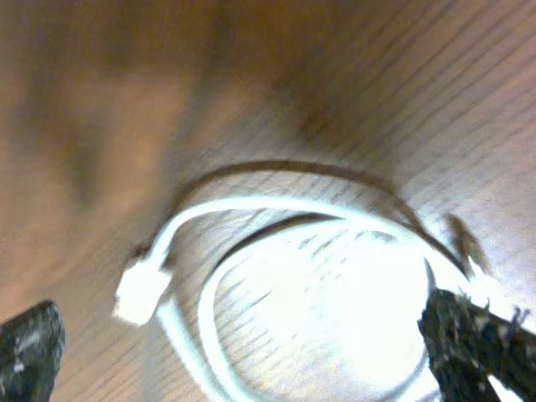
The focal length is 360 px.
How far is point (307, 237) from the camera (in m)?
0.114
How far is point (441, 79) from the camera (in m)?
0.091
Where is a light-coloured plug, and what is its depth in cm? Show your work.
Position in the image: (144, 278)
Endpoints: (120, 282), (158, 301)
Size in the image = √((158 − 120)² + (301 − 282)²) = 42 px
True size ≈ 1.6 cm
Distance = focal length × true size / size in the image = 360 × 1.6 / 42 = 13.7 cm
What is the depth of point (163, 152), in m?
0.110
